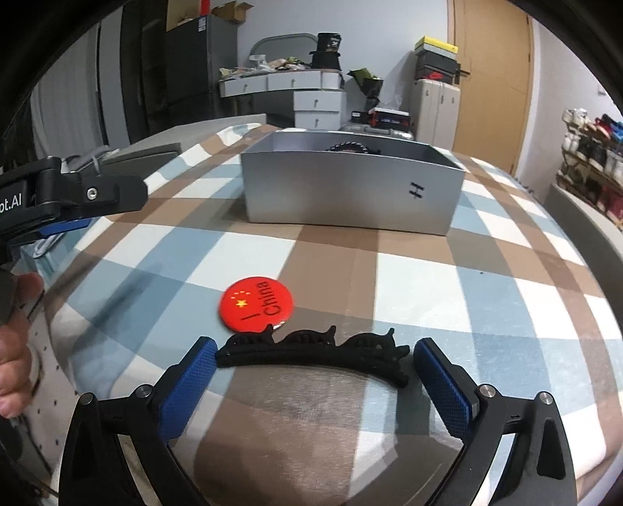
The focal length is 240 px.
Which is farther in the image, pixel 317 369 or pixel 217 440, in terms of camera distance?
pixel 317 369

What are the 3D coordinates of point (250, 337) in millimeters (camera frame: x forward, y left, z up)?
(114, 34, -33)

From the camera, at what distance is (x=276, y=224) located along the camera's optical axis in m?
0.204

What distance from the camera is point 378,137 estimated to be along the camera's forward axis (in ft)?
0.748

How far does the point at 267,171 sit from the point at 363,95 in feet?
6.616

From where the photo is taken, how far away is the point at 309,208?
0.193m

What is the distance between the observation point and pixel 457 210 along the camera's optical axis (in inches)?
9.50

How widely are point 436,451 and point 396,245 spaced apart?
0.150 m

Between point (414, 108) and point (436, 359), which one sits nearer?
point (436, 359)

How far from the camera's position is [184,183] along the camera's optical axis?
29.9 cm

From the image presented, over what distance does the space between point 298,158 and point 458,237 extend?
161 millimetres

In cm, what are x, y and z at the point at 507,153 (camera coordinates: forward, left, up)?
(157.4, -184.4, 113.2)

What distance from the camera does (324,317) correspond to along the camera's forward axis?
5.23 inches

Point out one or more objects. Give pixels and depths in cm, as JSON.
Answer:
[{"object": "black decorated hair clip", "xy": [312, 350], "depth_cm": 10.8}, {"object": "open silver box", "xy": [351, 187], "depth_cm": 17.7}]

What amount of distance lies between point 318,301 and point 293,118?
2.124 m

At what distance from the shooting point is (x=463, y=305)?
137 mm

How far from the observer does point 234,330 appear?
120 millimetres

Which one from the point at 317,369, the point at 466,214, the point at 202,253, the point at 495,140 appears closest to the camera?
the point at 317,369
